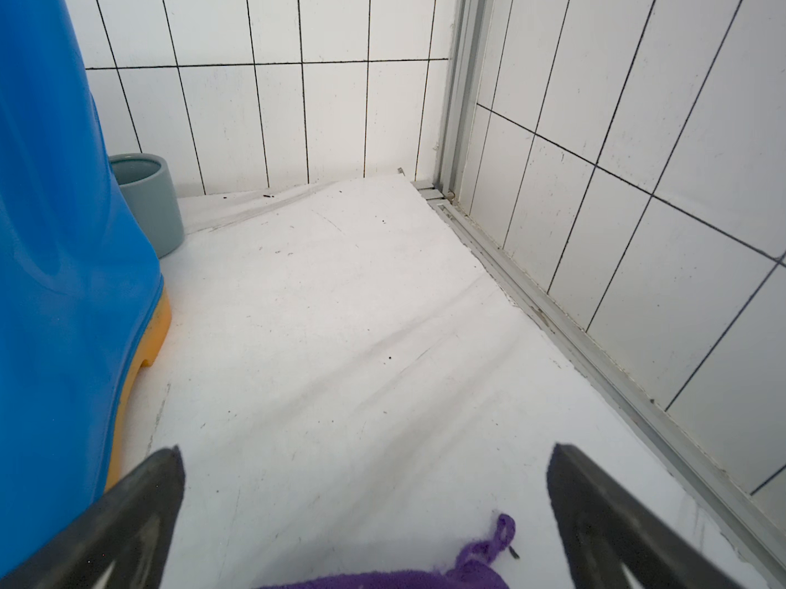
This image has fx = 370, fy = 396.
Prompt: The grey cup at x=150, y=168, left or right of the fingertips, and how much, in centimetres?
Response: Probably 20.5 cm to the left.

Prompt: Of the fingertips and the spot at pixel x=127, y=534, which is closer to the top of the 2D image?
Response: The fingertips are nearer the top of the 2D image than the spot at pixel x=127, y=534.

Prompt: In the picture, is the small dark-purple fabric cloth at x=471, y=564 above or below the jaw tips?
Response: In the picture, the small dark-purple fabric cloth at x=471, y=564 is below the jaw tips.

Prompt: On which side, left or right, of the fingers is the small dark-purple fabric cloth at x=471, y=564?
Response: Right for the small dark-purple fabric cloth at x=471, y=564.

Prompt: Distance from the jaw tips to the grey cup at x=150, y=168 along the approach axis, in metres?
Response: About 0.286 m along the axis.

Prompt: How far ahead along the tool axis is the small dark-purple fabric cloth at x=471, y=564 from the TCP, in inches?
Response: Estimated 1.2 in.

